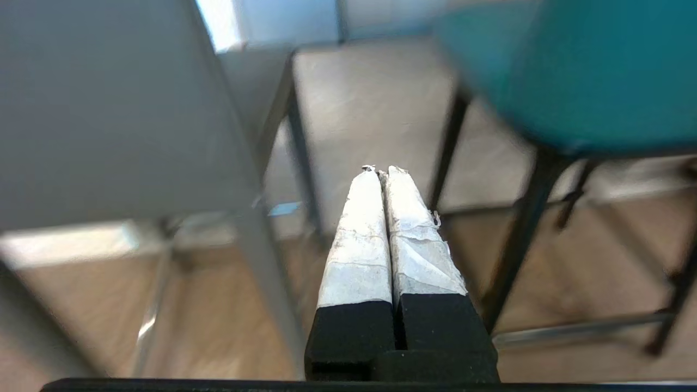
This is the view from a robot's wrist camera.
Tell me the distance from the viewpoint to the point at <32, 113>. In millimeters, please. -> 265 millimetres
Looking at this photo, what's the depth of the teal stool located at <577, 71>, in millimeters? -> 318 millimetres
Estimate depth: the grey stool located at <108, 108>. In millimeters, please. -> 267 millimetres
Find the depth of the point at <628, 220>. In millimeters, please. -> 1002 millimetres
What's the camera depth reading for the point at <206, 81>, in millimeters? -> 263 millimetres
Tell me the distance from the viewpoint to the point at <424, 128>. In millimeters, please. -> 1474 millimetres
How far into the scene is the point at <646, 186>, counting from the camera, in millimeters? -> 1103 millimetres
